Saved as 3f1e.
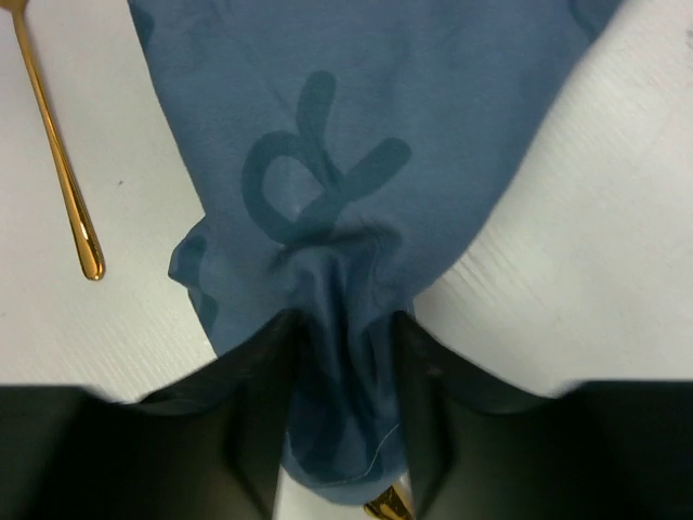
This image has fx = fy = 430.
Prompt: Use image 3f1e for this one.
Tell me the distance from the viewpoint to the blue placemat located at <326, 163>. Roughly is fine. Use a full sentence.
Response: The camera sees the blue placemat located at <326, 163> at a depth of 6 in.

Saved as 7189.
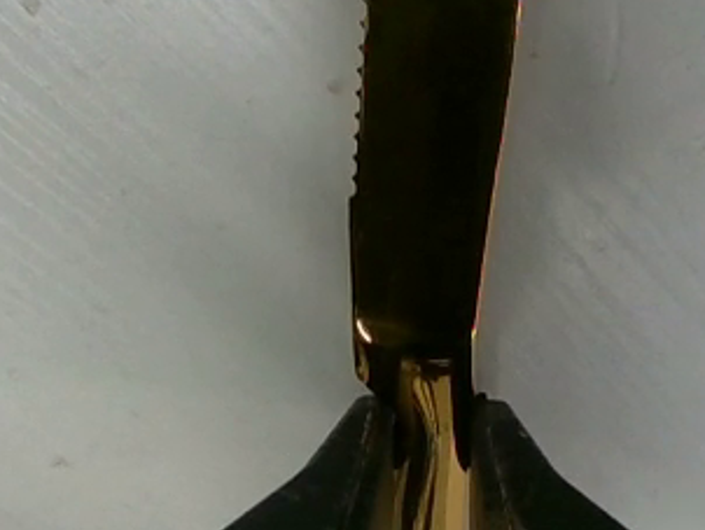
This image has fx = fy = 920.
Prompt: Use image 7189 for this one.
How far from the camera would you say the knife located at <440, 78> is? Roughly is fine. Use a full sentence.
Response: The depth of the knife located at <440, 78> is 4 in.

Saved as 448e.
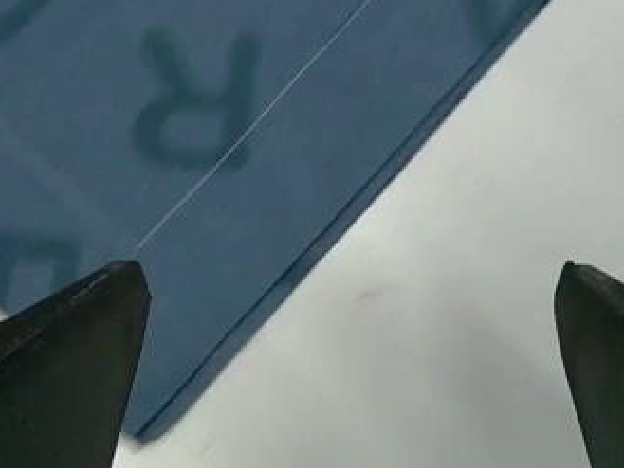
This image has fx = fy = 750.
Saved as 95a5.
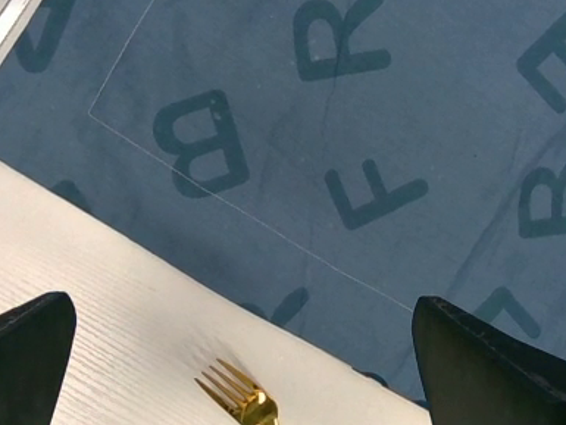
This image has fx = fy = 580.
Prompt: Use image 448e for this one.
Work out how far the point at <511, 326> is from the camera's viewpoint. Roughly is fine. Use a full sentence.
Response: The z-distance from the camera to the point at <511, 326> is 11 in.

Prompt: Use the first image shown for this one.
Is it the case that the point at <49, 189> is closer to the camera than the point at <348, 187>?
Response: No

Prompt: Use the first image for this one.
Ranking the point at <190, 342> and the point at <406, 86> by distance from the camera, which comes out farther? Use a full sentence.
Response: Checking the point at <190, 342> against the point at <406, 86>, the farther from the camera turns out to be the point at <190, 342>.

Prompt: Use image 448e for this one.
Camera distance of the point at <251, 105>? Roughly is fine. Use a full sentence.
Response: Seen from the camera, the point at <251, 105> lies at a depth of 11 in.

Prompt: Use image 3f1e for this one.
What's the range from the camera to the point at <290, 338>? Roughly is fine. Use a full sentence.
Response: The point at <290, 338> appears at a camera distance of 5 in.

